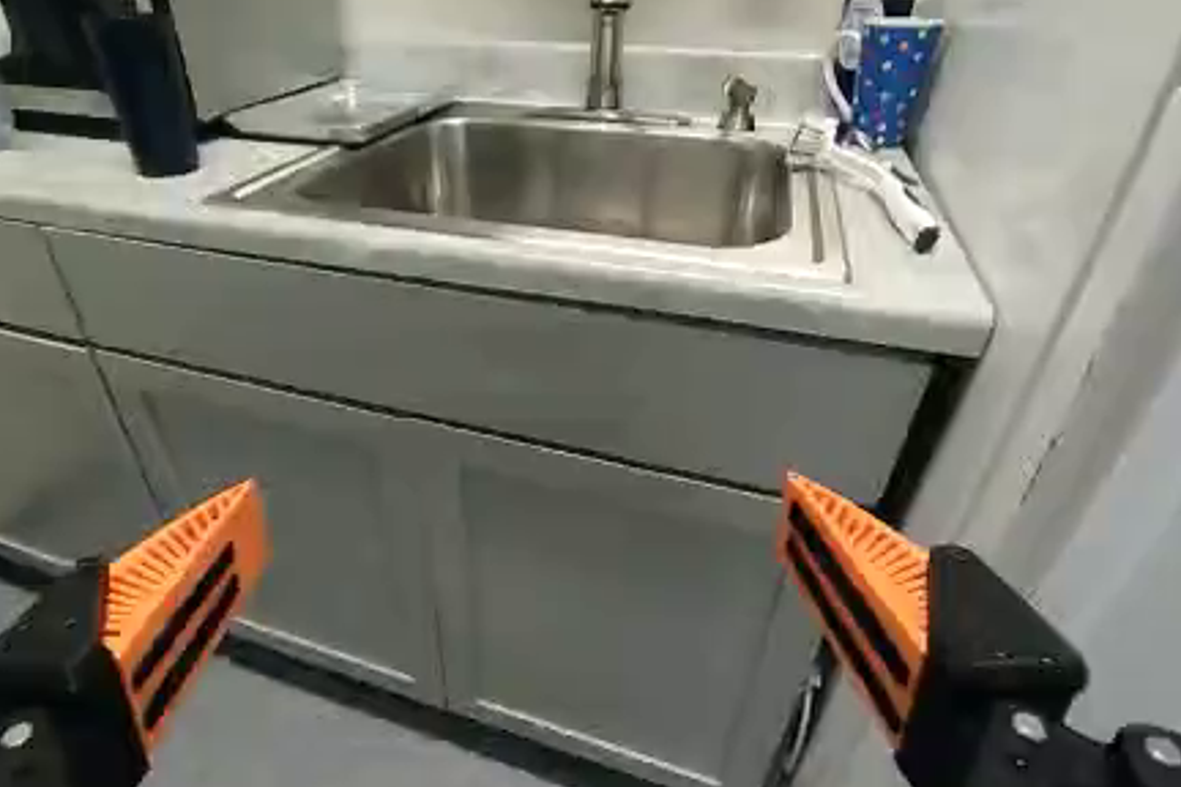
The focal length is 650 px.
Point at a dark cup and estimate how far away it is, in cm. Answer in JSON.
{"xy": [148, 99], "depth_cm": 69.8}
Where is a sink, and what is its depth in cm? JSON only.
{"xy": [578, 178], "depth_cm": 92.9}
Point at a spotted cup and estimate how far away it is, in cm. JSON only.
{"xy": [892, 80], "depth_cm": 75.2}
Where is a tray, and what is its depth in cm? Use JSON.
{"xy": [337, 116], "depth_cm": 93.5}
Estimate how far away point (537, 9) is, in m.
0.995
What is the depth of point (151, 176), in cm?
74.2
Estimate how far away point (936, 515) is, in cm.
48.7
